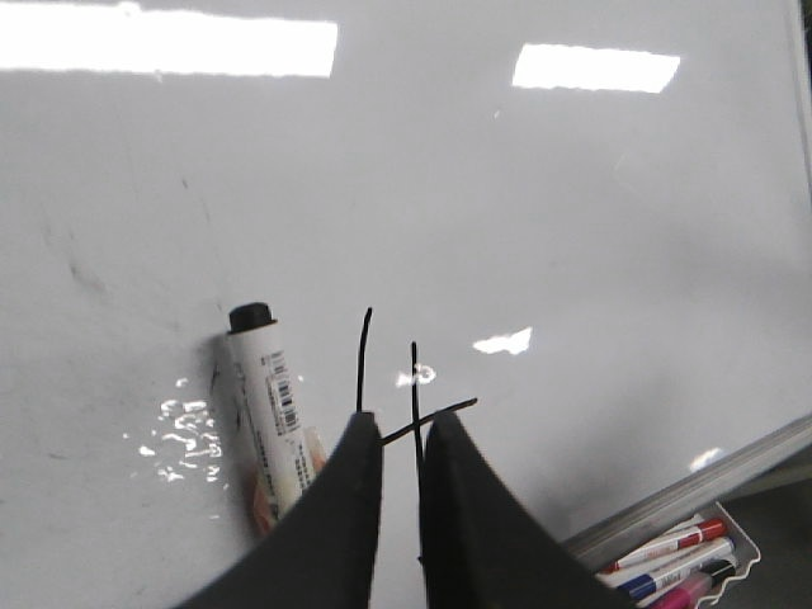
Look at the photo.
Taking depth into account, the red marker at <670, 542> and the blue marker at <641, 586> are 6.3 cm apart.
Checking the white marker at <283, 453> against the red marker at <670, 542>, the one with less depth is the white marker.
